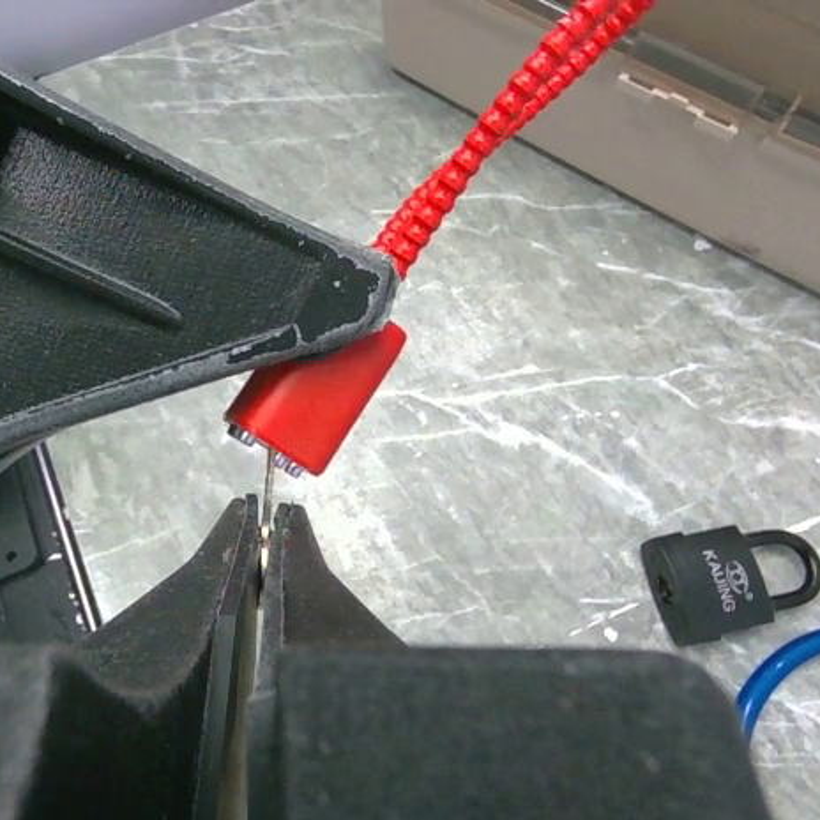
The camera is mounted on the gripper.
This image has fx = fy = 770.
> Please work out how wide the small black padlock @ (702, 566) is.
Roughly 51 mm
